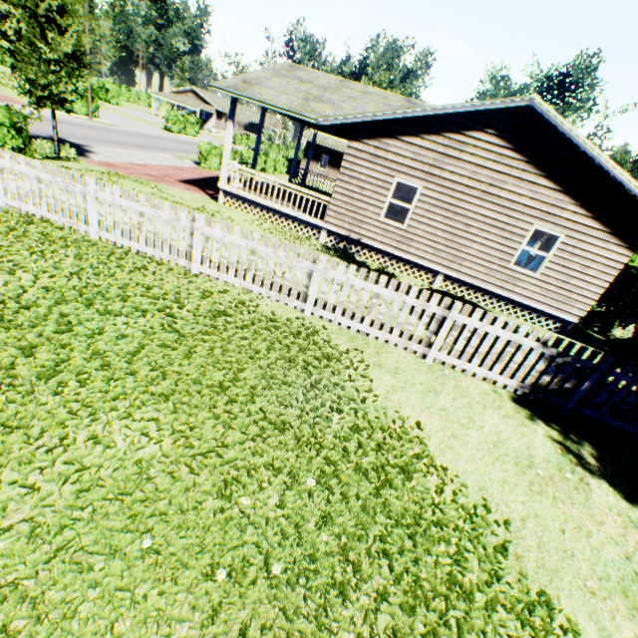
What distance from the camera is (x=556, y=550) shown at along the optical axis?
129 inches

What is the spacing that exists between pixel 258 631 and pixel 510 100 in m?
12.8

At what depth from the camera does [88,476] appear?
2564 mm

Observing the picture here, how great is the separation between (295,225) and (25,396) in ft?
42.4

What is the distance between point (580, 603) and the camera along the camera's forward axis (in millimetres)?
2875

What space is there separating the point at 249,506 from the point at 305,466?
701 millimetres

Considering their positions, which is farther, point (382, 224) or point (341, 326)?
point (382, 224)

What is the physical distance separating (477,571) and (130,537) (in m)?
2.90

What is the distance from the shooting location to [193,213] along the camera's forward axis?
601 centimetres

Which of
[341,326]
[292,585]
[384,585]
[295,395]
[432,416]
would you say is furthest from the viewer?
[341,326]

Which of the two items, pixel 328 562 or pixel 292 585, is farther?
pixel 328 562

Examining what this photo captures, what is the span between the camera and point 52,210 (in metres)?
6.85

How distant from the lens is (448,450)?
4066 mm

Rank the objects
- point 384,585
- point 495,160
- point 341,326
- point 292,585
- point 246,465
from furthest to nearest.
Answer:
1. point 495,160
2. point 341,326
3. point 246,465
4. point 384,585
5. point 292,585

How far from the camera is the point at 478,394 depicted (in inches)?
215

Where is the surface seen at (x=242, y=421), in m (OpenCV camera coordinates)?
(-0.84, 1.12, 3.50)

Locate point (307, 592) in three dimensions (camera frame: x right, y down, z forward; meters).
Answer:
(-0.08, 2.02, 2.36)

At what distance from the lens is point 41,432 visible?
9.19 feet

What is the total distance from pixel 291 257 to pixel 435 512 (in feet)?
14.3

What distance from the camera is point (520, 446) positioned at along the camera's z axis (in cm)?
447

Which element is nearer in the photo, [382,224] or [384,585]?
[384,585]

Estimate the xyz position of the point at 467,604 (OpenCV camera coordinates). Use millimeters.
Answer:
(1166, 2249, 2512)

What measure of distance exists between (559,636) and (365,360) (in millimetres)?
3526
